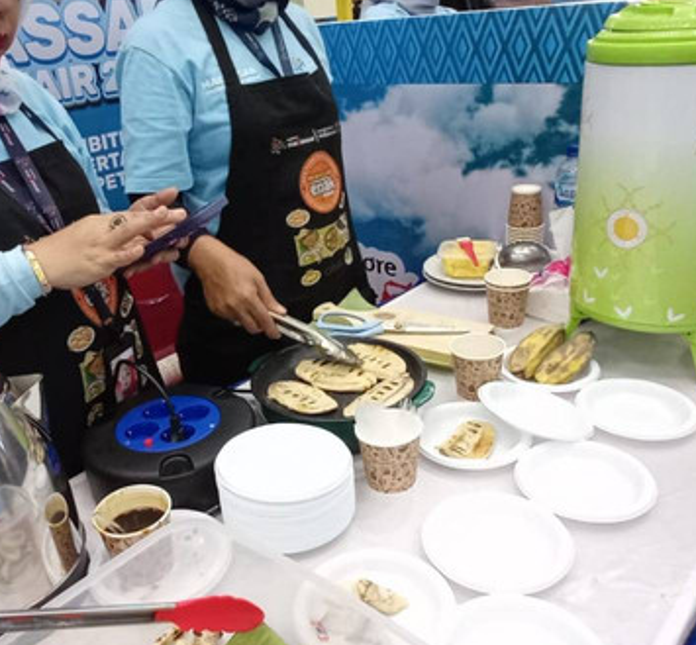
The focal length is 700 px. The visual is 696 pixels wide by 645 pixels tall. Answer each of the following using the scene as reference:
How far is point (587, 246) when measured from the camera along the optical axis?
1.13 metres

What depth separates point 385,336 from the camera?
123cm

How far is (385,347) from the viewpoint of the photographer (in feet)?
3.70

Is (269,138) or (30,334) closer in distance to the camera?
(30,334)

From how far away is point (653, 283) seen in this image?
42.3 inches

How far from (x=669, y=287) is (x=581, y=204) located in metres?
0.18

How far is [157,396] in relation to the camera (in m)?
0.98

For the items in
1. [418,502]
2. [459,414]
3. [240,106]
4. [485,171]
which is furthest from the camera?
[485,171]

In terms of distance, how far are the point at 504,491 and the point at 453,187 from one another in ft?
4.64

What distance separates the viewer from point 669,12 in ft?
3.26

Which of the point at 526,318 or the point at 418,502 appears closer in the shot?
the point at 418,502

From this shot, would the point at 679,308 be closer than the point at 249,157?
Yes

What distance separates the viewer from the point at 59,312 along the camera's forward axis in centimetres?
100

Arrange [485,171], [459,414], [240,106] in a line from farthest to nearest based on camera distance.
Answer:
1. [485,171]
2. [240,106]
3. [459,414]

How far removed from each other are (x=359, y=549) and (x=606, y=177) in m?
0.66

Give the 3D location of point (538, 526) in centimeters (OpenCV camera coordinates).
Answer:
(22, 24, 84)

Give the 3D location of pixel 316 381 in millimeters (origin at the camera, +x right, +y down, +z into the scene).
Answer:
(-47, 85, 1026)

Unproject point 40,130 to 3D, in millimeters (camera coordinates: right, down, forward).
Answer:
(-474, -296, 1044)

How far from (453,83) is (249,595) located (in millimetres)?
1698

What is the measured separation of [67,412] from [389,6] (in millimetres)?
1784

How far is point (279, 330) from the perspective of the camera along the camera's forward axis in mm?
1150

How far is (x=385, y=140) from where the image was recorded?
231 centimetres

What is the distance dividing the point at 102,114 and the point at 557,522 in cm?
195
